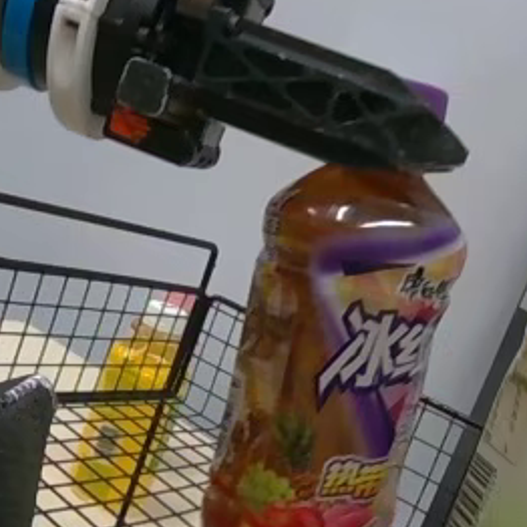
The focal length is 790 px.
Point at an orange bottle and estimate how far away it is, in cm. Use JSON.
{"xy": [361, 264], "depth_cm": 20.1}
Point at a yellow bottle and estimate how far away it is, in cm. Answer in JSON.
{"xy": [141, 363], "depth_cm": 54.7}
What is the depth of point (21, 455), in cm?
9.0
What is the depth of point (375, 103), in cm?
20.3
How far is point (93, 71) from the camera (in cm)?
22.8
